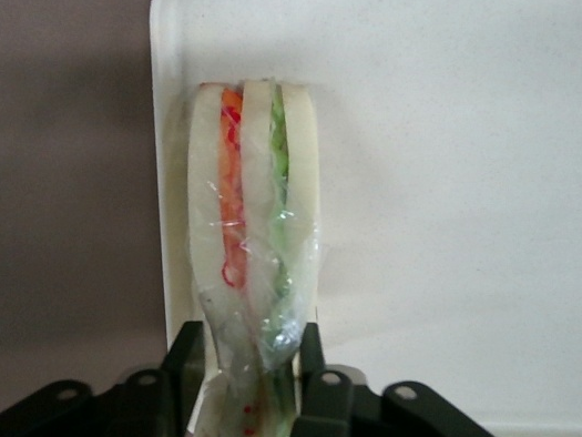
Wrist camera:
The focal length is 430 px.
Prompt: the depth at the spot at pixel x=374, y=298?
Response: Measured from the camera, the spot at pixel x=374, y=298 is 23.6 centimetres away.

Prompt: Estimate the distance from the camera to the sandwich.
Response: From the viewpoint of this photo, the sandwich is 13.6 centimetres away.

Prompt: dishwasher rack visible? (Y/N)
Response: N

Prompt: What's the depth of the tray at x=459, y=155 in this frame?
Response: In this image, the depth of the tray at x=459, y=155 is roughly 20.3 centimetres.

